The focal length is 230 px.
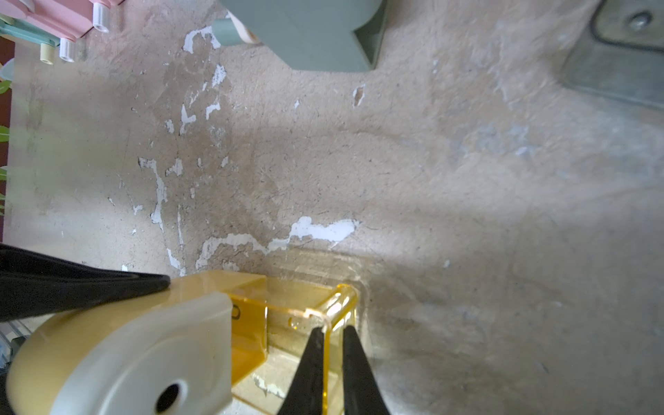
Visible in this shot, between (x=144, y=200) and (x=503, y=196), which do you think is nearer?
(x=503, y=196)

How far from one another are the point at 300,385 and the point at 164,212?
0.187m

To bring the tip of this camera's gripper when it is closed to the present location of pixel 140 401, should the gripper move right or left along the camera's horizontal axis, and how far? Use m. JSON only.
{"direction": "left", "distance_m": 0.059}

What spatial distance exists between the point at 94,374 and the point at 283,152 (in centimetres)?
11.1

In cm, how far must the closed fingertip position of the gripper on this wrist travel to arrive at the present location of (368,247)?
4.1

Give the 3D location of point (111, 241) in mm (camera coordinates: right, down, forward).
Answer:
(-221, 33, 234)

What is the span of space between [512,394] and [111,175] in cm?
34.3

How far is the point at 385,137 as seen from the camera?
11.2 cm

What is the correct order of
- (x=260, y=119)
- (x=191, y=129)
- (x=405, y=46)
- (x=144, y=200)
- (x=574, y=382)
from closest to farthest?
(x=574, y=382) → (x=405, y=46) → (x=260, y=119) → (x=191, y=129) → (x=144, y=200)

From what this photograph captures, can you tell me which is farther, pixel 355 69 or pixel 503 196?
pixel 355 69

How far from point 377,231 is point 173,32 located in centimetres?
22.9

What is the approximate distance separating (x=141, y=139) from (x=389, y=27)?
226mm

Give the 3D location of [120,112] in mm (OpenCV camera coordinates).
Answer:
(-210, -88, 232)

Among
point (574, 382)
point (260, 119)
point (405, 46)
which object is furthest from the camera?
point (260, 119)

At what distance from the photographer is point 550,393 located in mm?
83

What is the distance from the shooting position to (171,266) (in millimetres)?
187

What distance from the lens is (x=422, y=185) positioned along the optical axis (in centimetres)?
10.3

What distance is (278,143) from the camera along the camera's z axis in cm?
14.1

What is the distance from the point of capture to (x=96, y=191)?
25.2 cm

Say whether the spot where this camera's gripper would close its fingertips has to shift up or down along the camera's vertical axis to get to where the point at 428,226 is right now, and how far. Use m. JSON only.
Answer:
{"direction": "up", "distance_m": 0.043}

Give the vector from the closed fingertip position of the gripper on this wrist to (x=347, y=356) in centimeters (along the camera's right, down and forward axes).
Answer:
(0.5, -0.5, -1.9)

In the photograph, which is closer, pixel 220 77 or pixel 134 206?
pixel 220 77

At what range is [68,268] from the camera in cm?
9.5

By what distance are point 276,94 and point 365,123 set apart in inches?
2.45

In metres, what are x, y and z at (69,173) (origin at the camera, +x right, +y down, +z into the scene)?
(-0.325, -0.038, 0.289)

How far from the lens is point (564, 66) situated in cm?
8.2

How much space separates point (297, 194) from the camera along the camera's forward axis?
134 mm
